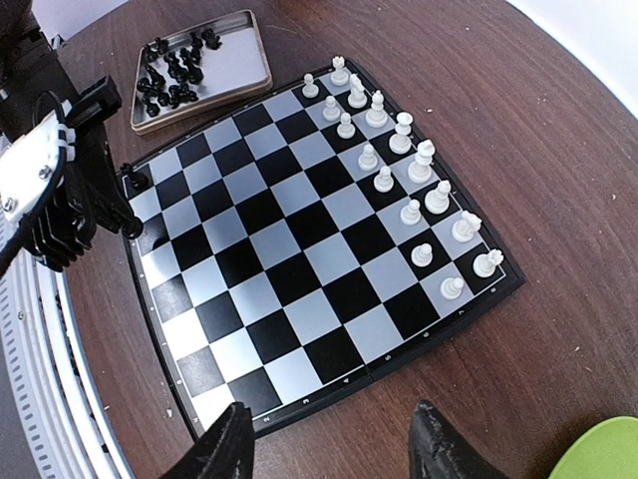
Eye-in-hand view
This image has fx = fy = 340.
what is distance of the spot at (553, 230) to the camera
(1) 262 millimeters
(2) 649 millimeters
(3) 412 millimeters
1
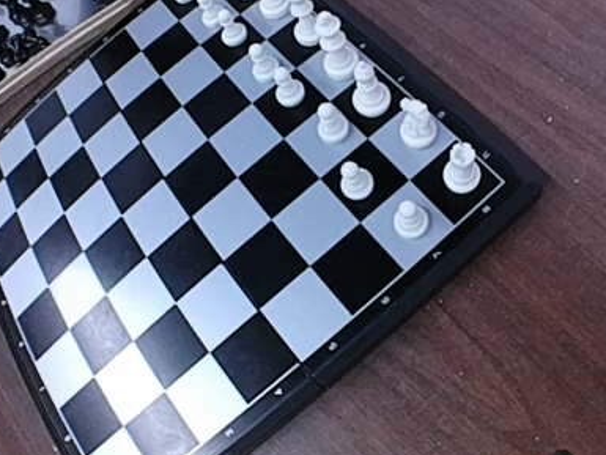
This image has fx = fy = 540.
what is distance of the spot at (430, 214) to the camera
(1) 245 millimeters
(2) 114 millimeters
1
